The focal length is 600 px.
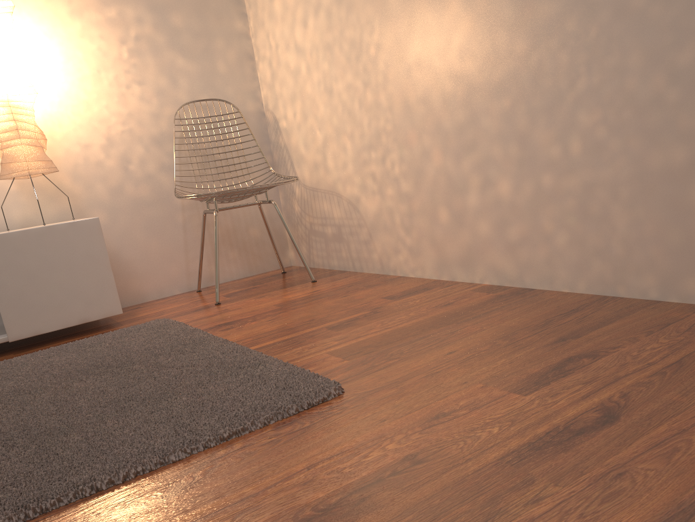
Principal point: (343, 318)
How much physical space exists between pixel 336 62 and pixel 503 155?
98 centimetres

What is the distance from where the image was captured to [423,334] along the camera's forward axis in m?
1.66

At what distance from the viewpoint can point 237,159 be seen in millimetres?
3090

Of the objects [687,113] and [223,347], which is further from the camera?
[223,347]

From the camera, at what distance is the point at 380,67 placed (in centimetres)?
231

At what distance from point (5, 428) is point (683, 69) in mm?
1803

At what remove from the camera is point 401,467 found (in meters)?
0.97

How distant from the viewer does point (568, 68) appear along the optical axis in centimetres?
167

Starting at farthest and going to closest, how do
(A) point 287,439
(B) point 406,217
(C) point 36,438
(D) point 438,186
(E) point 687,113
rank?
(B) point 406,217
(D) point 438,186
(E) point 687,113
(C) point 36,438
(A) point 287,439

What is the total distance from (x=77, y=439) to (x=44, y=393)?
1.47 feet

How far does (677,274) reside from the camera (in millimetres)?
1569

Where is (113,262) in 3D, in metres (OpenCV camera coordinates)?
(-1.08, -0.27, 2.82)

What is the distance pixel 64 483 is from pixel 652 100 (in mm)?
1583

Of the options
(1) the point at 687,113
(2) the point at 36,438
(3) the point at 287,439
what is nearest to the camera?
(3) the point at 287,439

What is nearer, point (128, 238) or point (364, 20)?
point (364, 20)

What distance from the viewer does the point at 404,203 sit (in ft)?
7.89

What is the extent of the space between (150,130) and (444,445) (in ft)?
7.84

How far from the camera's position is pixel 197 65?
2.92m

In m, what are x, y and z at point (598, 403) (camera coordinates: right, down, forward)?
(0.46, 0.15, 1.08)

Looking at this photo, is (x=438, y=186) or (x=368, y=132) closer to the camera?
(x=438, y=186)

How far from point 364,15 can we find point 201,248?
1.27 meters

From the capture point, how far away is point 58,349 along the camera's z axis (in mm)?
2097

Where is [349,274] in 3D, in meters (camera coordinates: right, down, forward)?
(0.03, -0.21, 2.79)
